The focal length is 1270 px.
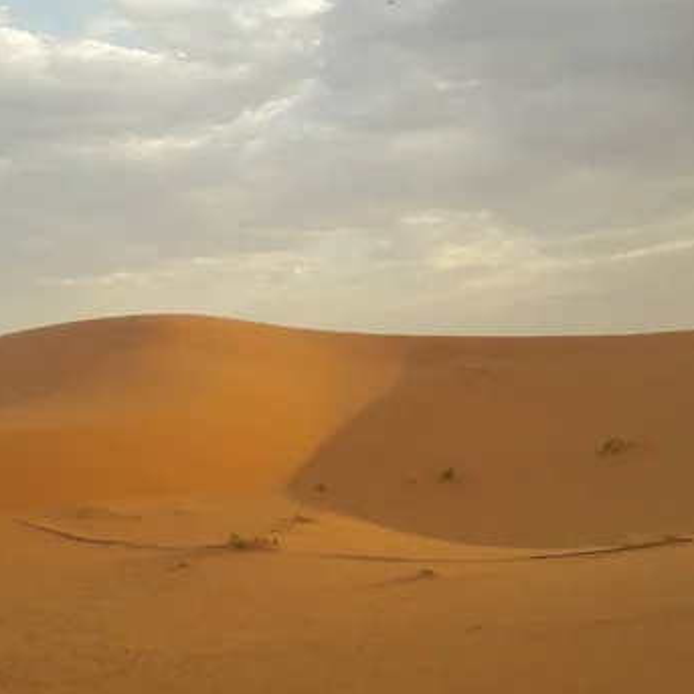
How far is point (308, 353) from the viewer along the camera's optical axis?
37930 mm

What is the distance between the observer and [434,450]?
27217mm

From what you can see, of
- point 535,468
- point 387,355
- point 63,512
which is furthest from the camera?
point 387,355

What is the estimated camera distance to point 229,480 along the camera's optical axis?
24898mm

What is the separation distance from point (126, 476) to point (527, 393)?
37.7ft

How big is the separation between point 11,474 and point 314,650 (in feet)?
42.3

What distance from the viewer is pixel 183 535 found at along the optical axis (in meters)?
18.7

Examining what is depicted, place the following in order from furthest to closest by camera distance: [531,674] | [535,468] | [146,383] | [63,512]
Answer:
1. [146,383]
2. [535,468]
3. [63,512]
4. [531,674]

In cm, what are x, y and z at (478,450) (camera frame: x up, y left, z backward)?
(-220, -279, -2724)

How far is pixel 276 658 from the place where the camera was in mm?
10914

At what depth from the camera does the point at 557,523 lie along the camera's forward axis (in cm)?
2229

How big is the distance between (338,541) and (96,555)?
350cm

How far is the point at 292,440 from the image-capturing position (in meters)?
28.0

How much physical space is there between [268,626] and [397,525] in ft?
32.8

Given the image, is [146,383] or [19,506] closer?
[19,506]

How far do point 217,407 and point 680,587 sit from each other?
18168mm

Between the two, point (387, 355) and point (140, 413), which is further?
point (387, 355)

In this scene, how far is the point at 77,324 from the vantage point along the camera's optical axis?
3911 centimetres

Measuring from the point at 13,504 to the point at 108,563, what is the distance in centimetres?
613

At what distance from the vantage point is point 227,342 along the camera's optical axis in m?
37.5

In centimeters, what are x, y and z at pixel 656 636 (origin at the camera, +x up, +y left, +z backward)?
(-227, -242, -1011)

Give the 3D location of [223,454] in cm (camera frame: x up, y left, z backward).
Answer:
(-222, 255, -2611)

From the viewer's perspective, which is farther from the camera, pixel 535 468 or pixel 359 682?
pixel 535 468
